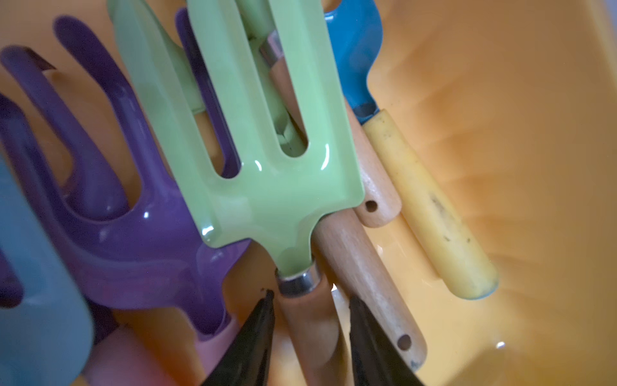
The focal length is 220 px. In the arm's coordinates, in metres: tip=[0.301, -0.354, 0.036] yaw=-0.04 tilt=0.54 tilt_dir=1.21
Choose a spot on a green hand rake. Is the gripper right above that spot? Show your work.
Green hand rake: pixel (273, 187)
Where the gripper would land: (309, 311)
Gap right in the picture ~ -0.017 m
Gap up in the picture ~ 0.051 m
Picture right, in the arm's axes = (cos(yaw), sin(yaw)) = (cos(-0.04), sin(-0.04)) = (0.999, -0.040)
Picture up, in the arm's axes = (-sin(yaw), cos(yaw)) = (0.040, 0.999)
Move = gap right * picture right + gap up * picture up = -0.017 * (0.999, -0.040) + 0.051 * (0.040, 0.999) = (-0.015, 0.052) m
Target = tip + move = (0.301, -0.354) + (-0.015, 0.052) = (0.286, -0.302) m
Length of the move = sqrt((-0.015)**2 + 0.052**2) = 0.054 m
Lined up (within 0.02 m)? 0.054 >= 0.02, so no
